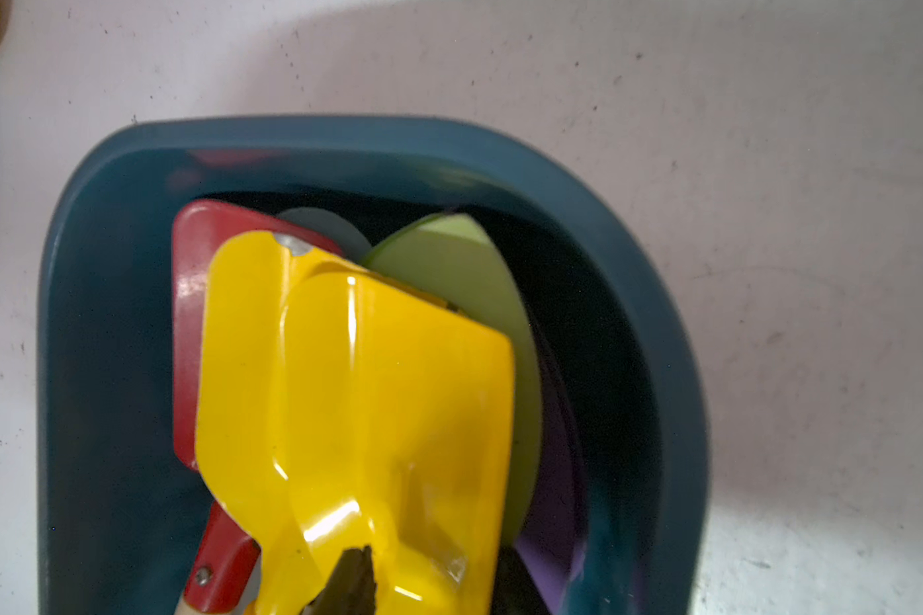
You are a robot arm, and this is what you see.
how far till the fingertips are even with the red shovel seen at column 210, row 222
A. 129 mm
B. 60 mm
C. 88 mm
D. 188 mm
B
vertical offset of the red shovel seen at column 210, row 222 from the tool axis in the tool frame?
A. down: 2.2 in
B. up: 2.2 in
B
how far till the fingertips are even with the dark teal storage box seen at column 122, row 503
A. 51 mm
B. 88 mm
A
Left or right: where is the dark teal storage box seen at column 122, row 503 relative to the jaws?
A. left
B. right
A
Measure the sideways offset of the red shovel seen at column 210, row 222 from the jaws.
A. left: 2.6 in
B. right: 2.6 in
A
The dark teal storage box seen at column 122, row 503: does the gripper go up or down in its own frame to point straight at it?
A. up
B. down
B
